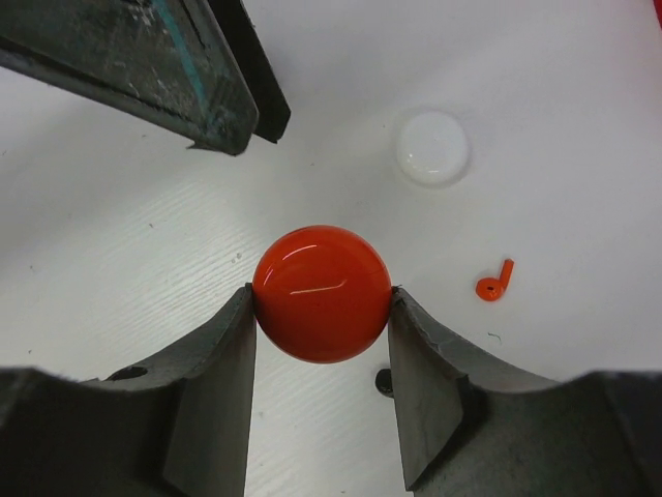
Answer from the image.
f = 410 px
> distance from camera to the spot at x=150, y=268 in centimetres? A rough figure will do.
28cm
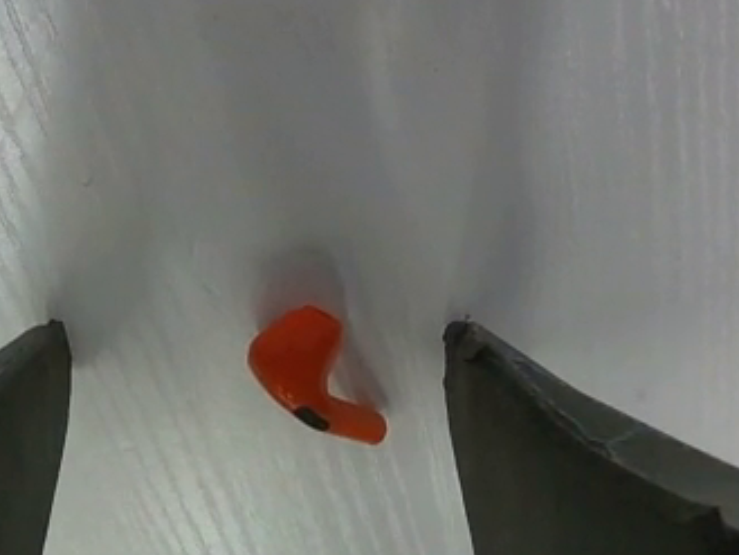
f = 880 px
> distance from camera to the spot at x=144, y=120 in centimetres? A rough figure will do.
13cm
